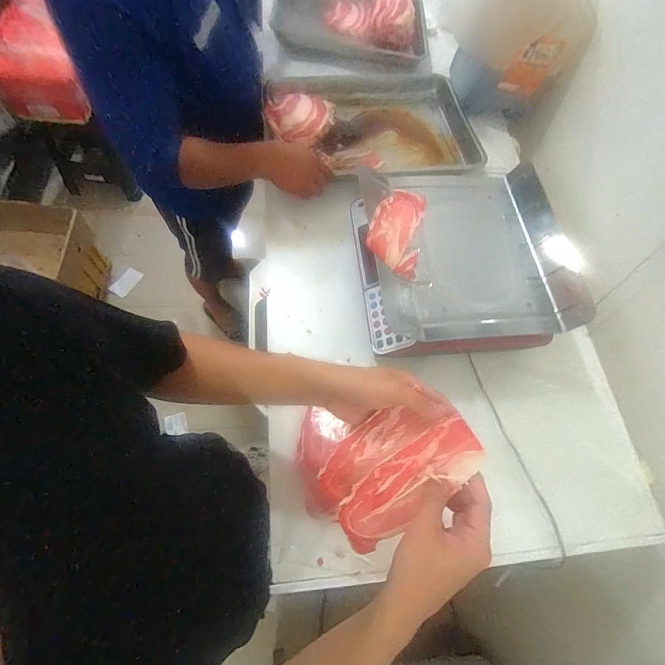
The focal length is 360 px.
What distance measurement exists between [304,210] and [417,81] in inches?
19.75

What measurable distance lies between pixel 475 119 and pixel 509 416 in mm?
782

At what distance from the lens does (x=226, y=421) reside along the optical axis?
61.06 inches

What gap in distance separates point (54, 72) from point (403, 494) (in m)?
2.00

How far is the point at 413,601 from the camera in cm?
33.5

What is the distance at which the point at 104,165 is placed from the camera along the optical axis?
178.0 centimetres

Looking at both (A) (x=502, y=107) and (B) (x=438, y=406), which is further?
(A) (x=502, y=107)

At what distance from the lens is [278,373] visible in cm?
41.4

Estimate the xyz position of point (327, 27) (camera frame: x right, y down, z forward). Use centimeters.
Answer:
(-1.4, -90.4, 105.5)

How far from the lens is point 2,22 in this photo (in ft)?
4.48

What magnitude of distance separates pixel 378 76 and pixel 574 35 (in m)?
0.45

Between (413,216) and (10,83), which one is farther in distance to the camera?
(10,83)

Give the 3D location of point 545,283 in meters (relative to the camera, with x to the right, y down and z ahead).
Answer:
(0.376, -0.087, 0.629)

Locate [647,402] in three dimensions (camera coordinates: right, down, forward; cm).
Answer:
(60.2, 13.5, 68.1)

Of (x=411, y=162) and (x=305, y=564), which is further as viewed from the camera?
(x=411, y=162)

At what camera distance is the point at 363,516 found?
0.40 metres

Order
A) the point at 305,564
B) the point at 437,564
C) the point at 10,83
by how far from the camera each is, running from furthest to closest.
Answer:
the point at 10,83 > the point at 305,564 > the point at 437,564

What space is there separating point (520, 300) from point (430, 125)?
580mm

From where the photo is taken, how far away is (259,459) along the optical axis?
146.0 cm

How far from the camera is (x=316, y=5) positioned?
1064 mm

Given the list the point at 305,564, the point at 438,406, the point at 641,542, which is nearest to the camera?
the point at 438,406

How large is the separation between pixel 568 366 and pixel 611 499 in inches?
9.22

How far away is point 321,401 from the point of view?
40.7cm
